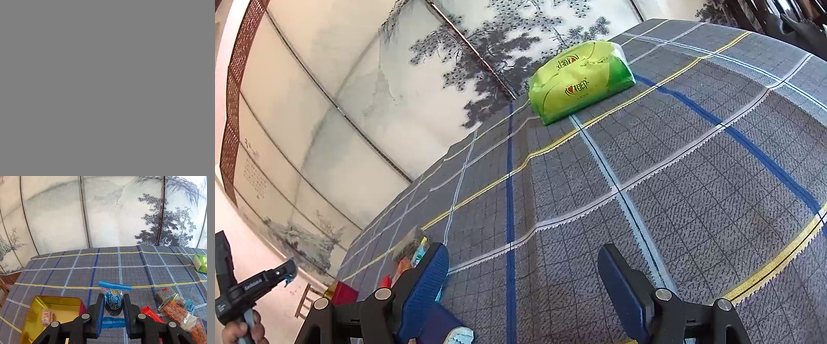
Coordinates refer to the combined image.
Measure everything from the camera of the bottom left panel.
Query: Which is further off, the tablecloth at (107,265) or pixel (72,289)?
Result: the tablecloth at (107,265)
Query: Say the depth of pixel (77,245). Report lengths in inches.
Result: roughly 29.2 in
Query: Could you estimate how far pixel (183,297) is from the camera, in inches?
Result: roughly 9.9 in
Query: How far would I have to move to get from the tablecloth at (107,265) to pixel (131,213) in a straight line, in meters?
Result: roughly 0.380 m
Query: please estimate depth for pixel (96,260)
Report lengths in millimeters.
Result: roughly 473 mm
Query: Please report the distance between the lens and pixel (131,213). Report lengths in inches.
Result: roughly 22.5 in
